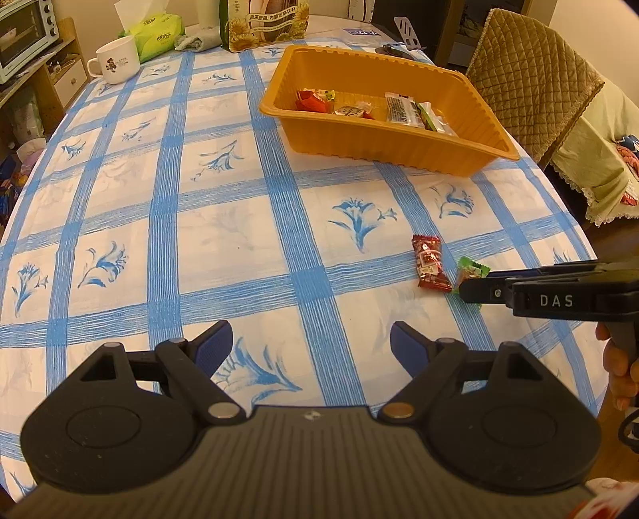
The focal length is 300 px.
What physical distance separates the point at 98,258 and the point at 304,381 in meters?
0.218

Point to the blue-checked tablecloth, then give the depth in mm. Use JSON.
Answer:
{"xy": [224, 224], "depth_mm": 258}

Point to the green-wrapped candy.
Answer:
(471,272)

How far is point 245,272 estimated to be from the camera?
233 millimetres

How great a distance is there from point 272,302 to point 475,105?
14.08 inches

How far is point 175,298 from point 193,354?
0.140 metres

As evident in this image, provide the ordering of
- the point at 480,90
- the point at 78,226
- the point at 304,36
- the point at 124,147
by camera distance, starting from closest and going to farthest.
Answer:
the point at 78,226
the point at 124,147
the point at 304,36
the point at 480,90

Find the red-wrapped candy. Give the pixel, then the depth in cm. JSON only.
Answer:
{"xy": [429, 262], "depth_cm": 23.3}

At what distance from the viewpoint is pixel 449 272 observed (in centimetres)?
24.5

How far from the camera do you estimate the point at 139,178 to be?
0.285 meters

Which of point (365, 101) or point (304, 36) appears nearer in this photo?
point (365, 101)

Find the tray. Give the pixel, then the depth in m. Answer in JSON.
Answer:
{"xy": [383, 148], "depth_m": 0.289}

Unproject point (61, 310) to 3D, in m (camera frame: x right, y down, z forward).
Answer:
(-0.230, 0.053, 0.198)

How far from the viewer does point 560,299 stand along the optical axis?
122mm

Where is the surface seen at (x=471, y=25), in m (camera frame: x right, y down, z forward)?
(1.714, -2.432, 2.132)

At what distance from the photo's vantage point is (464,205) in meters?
0.291

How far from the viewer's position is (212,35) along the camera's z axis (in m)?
0.477

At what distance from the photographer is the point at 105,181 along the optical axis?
0.930ft

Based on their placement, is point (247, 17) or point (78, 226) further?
point (247, 17)

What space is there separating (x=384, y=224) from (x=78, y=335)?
0.966 feet

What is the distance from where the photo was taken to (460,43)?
224.5cm
